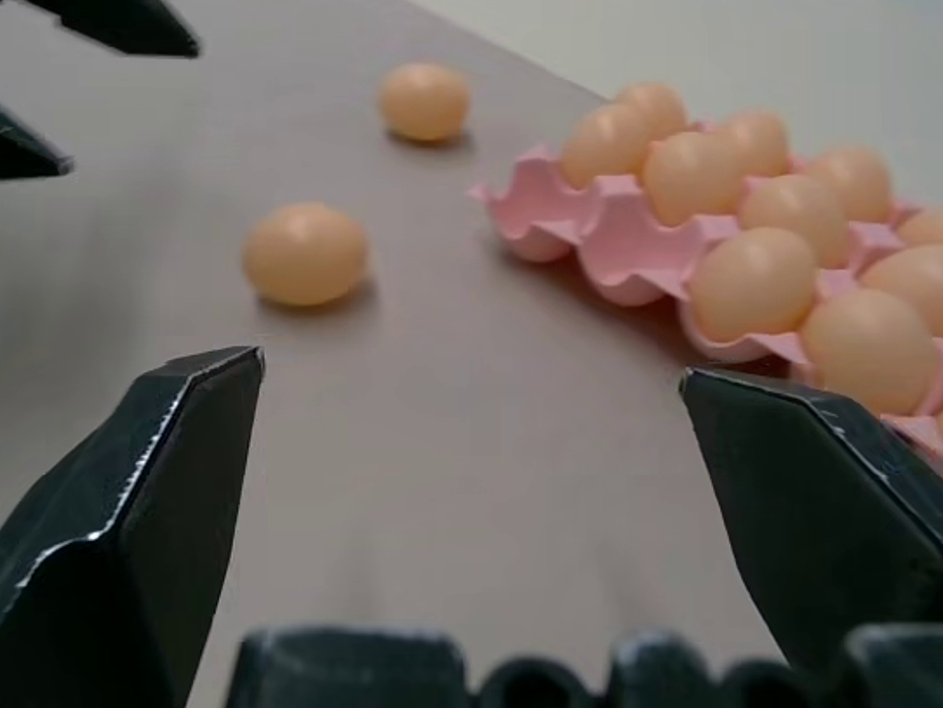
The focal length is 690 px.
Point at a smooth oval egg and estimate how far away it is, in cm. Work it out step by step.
Pixel: (754, 284)
Endpoints: (690, 294), (815, 272)
Size in the image = sqrt((815 - 690)^2 + (294 - 272)^2) = 127 px
Physical size: about 4.2 cm
Depth = focal length * physical size / size in the image = 690 * 4.2 / 127 = 22.8 cm
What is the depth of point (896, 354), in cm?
21.0
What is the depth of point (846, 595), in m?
0.068
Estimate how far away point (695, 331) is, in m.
0.245
